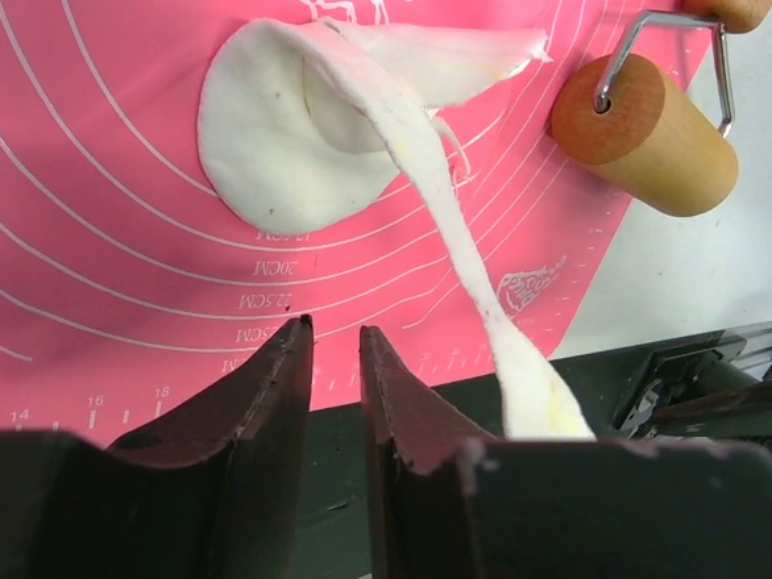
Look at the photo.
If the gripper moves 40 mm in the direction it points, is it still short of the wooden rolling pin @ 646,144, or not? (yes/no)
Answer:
Yes
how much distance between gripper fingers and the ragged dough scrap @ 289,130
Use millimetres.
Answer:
54 mm in a straight line.
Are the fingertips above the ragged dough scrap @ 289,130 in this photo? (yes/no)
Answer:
No.
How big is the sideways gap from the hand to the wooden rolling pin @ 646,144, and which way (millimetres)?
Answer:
Something like 102 mm right.
